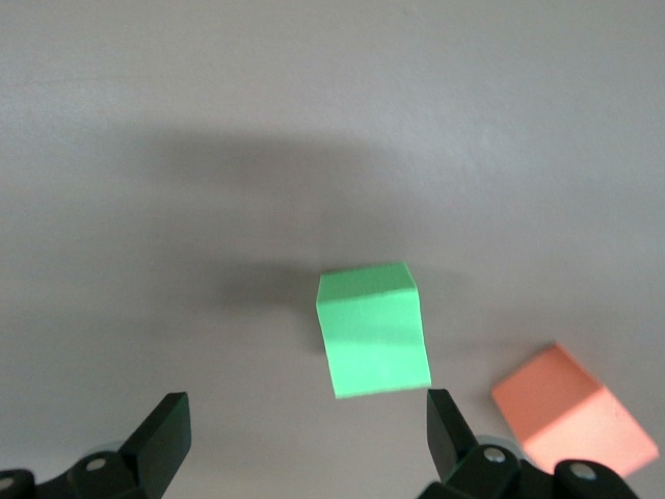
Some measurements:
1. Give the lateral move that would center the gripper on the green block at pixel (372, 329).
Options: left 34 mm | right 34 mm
right 34 mm
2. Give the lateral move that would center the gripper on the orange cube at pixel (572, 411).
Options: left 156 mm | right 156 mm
right 156 mm
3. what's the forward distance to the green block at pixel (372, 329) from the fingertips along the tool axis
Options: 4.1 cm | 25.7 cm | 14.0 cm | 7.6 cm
7.6 cm
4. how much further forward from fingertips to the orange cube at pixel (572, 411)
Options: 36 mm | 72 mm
72 mm
